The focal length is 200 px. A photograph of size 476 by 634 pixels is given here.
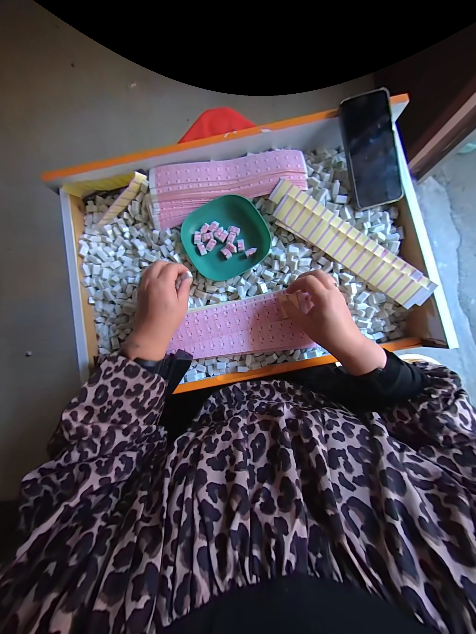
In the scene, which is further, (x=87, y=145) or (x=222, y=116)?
(x=87, y=145)

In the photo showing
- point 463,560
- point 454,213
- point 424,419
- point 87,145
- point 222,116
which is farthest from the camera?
point 87,145

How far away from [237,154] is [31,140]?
1655mm

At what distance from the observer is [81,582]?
0.136 metres

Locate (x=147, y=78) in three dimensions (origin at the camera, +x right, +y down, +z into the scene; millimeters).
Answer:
(-439, -1158, 975)

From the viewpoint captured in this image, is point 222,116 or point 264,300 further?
point 222,116

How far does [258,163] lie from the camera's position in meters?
0.343

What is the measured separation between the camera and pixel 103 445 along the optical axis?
0.239m

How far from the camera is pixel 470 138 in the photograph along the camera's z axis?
28.39 inches

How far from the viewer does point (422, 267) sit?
32.1 centimetres

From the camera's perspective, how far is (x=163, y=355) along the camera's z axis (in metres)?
0.289

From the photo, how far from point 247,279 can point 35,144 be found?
176.5 centimetres

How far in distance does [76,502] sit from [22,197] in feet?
6.093

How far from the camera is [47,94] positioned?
1098 millimetres

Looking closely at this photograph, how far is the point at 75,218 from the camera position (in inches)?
14.20

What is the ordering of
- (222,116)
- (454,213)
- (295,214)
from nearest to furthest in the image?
1. (295,214)
2. (222,116)
3. (454,213)

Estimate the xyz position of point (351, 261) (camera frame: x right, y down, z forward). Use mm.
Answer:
(186, -91, 331)

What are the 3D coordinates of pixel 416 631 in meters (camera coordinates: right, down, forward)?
(0.096, 0.169, 0.108)

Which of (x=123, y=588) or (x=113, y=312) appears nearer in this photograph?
(x=123, y=588)

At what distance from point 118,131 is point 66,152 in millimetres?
378

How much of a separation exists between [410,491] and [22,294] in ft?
5.765

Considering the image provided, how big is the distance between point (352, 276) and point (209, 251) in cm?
24.8

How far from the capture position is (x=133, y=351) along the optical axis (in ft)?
0.878
